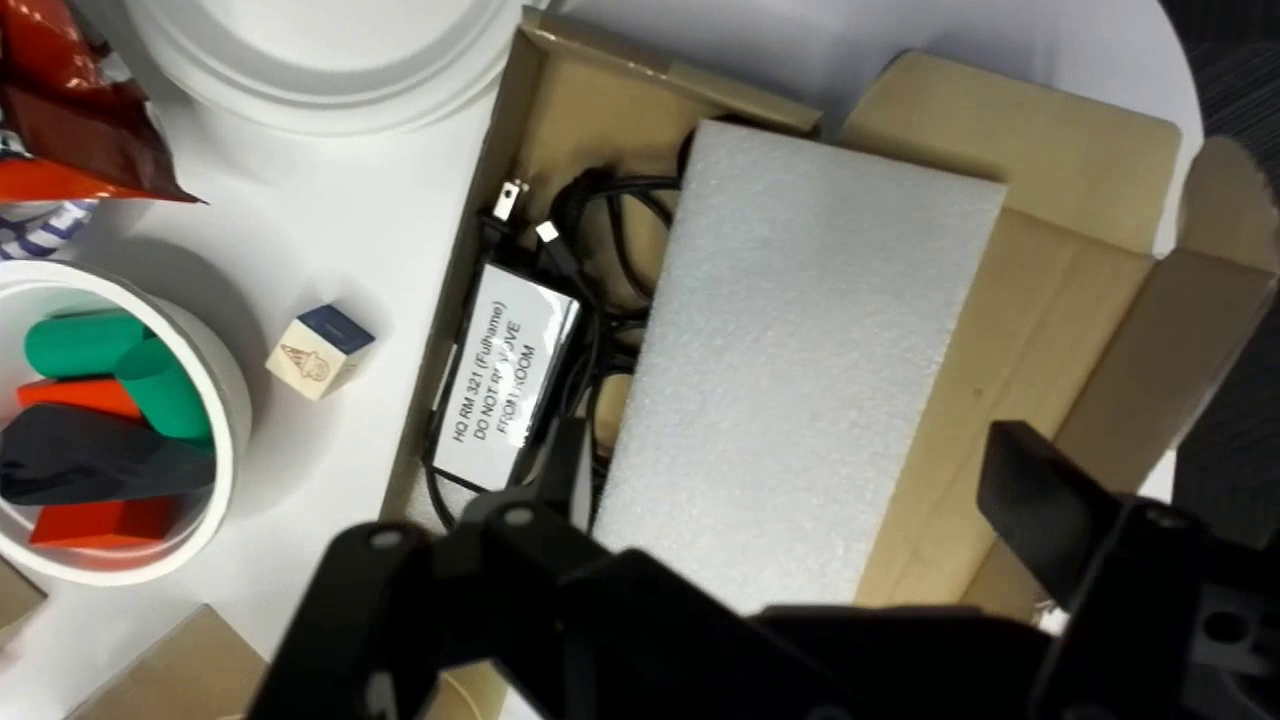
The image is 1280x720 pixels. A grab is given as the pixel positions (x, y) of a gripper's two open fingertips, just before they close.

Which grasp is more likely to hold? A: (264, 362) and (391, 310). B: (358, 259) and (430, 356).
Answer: A

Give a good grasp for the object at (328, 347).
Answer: [[287, 314], [377, 379]]

